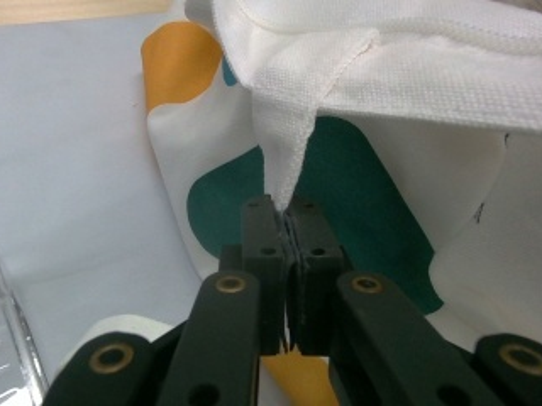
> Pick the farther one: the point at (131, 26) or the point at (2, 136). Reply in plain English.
Probably the point at (131, 26).
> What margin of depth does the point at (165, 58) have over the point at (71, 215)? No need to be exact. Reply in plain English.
3 centimetres more distance.
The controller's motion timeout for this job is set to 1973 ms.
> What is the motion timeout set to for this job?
The motion timeout is set to 1973 ms.
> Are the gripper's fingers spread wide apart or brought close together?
Close together
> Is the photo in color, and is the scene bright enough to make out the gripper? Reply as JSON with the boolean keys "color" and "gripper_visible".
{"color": true, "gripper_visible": true}
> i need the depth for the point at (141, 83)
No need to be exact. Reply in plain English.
That's 25 centimetres.
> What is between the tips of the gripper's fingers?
The end of a white fabric strap
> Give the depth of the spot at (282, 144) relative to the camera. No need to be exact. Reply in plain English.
About 10 centimetres.
